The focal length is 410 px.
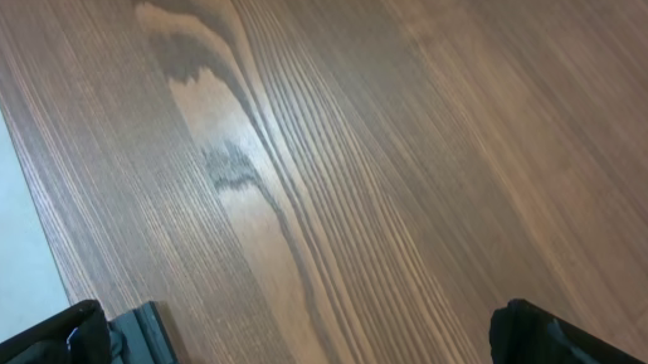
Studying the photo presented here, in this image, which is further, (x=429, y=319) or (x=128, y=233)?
(x=429, y=319)

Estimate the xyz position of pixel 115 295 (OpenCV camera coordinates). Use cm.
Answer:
(-17.4, 9.4, 33.1)

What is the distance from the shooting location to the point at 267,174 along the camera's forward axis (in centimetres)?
39.1

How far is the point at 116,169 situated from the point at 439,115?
13.21 inches

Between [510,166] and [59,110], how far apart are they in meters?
0.461

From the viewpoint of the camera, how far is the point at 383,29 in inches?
18.83

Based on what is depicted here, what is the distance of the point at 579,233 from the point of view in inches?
17.50

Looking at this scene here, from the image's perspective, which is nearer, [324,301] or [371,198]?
[324,301]

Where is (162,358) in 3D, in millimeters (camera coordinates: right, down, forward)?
(-123, 134, 306)

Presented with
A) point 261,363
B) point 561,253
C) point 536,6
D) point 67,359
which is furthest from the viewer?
point 536,6

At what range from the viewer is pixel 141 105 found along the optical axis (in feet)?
1.272

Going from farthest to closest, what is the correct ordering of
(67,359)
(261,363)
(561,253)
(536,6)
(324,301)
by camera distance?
(536,6)
(561,253)
(324,301)
(261,363)
(67,359)

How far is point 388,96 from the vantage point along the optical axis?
44.9 centimetres

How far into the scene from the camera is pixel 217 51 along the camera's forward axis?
42.3cm

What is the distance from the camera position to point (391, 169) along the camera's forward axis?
42.1 centimetres

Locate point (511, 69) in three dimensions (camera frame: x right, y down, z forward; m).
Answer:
(0.226, -0.135, 0.499)

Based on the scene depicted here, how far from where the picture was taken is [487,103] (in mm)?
475

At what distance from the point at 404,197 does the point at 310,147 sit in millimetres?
107

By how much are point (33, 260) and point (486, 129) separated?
1.511 ft

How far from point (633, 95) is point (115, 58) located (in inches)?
24.28

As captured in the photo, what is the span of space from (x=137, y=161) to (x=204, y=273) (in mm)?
121

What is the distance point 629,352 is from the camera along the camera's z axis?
0.413 m

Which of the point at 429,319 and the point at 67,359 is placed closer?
the point at 67,359
